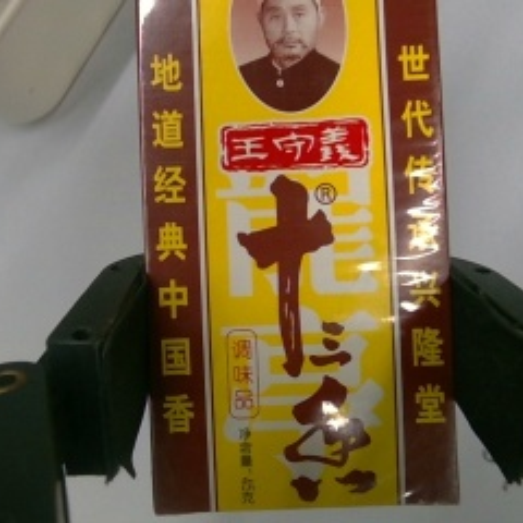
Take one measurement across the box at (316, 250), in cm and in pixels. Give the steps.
Physical size ~ 5.1 cm
Endpoints: (147, 257), (446, 246)
Size in the image = sqrt((446 - 147)**2 + (257 - 246)**2) = 299 px
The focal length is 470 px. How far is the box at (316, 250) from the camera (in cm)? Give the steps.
Depth = focal length * physical size / size in the image = 470 * 5.1 / 299 = 8.0 cm
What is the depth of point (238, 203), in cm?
8.1
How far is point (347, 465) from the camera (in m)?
0.08
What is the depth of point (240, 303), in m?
0.08
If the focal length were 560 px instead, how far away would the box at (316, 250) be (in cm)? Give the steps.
Depth = focal length * physical size / size in the image = 560 * 5.1 / 299 = 9.6 cm
